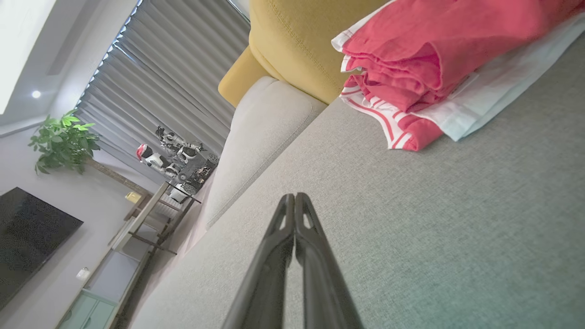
In this image, the depth of pixel (495, 118) is roughly 6.3 inches.
Looking at pixel (542, 258) and pixel (333, 80), the one further back is pixel (333, 80).
The distance from the camera to pixel (464, 242) is 5.3 inches.
The distance from the camera to pixel (531, 189) is 4.8 inches.
A string stretched from pixel (464, 242) to pixel (495, 118) would measure 3.9 inches.
Measured from the camera, pixel (98, 228) is 102.8 inches away.
The 3D distance between pixel (98, 228) and pixel (531, 189) comes to 139.0 inches.
The segment joining pixel (509, 135) and pixel (333, 80) has a length of 17.7 inches.
